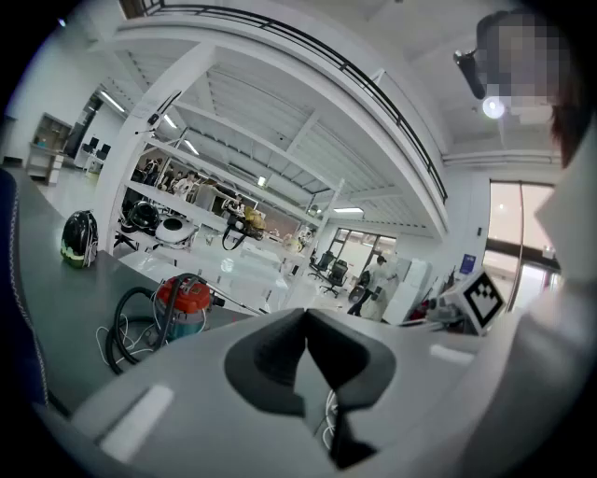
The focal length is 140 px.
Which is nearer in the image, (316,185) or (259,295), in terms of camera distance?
(316,185)

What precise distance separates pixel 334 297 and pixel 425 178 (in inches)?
152.23

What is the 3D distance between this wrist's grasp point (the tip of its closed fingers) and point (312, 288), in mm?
4451

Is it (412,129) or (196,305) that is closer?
(196,305)

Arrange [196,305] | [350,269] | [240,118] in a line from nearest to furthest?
[196,305], [240,118], [350,269]

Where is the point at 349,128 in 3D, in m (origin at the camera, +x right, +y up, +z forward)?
(0.618, 1.446, 1.506)

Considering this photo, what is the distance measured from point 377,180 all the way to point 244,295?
10.648 feet

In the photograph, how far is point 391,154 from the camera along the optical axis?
157.9cm

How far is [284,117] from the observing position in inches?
77.96

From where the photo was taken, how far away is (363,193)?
3.286m

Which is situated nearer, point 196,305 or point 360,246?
point 196,305

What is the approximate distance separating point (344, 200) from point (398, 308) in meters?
3.226

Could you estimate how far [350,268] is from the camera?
4927 millimetres

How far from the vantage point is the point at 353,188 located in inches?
136.31

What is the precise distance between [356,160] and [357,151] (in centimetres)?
25.5

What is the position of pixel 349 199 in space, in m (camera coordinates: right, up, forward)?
(1.325, 1.104, 3.745)

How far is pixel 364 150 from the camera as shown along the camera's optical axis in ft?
5.817

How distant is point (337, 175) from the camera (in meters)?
3.276

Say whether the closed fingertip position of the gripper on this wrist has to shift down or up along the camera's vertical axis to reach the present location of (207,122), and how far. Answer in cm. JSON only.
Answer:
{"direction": "up", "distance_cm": 125.2}

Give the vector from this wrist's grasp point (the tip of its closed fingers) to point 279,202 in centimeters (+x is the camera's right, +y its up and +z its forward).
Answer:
(-22.5, 40.1, 118.8)

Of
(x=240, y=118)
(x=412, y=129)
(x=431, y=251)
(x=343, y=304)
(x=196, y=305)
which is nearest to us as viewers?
(x=196, y=305)

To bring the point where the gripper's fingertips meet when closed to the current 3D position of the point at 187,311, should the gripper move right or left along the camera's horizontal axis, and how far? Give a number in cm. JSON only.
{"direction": "left", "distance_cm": 59.5}

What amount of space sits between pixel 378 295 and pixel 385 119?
12.575 feet

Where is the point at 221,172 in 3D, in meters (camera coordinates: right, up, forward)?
(-0.702, 0.579, 1.056)

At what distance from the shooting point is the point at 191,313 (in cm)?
56.8

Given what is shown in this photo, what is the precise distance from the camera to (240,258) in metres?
1.774

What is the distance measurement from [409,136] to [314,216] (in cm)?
205.8
